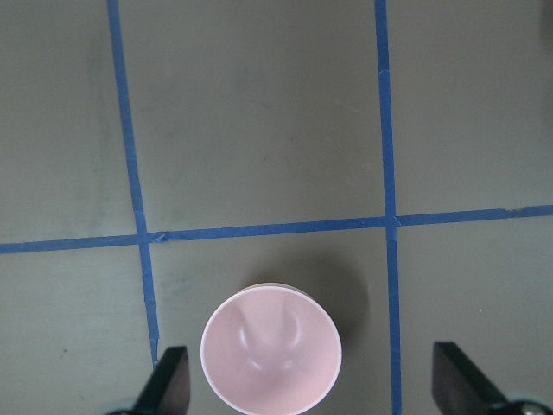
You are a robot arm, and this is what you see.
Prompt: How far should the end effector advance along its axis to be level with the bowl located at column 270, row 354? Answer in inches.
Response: Approximately 8.6 in

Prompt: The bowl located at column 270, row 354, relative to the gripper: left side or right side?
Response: Left

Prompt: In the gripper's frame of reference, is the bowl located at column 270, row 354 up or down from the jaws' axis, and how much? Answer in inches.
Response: Down 4.2 in

